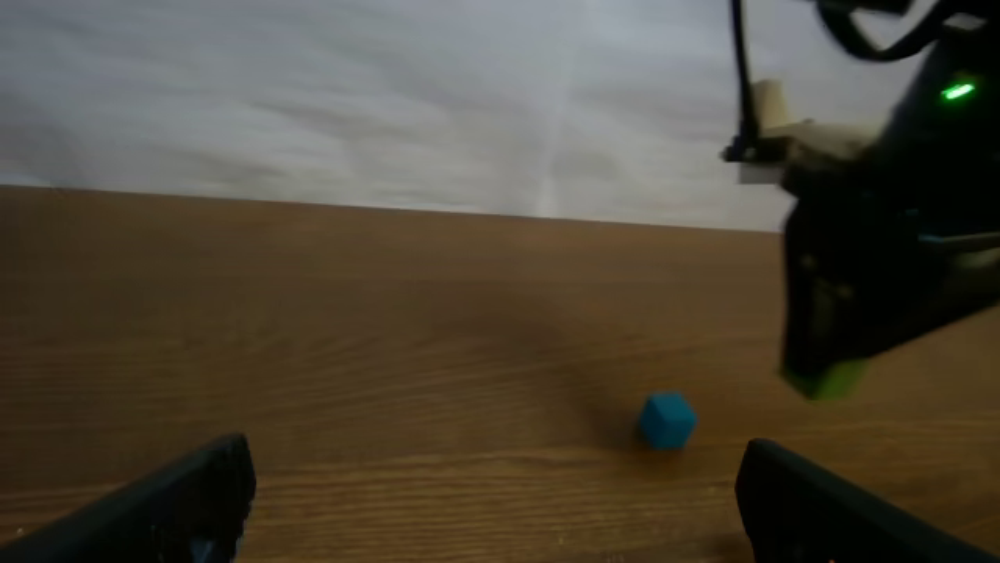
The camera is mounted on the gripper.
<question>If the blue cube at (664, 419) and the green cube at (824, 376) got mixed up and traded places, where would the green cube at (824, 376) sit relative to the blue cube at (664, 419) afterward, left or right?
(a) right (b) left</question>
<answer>b</answer>
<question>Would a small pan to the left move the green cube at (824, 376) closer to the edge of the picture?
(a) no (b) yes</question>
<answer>b</answer>
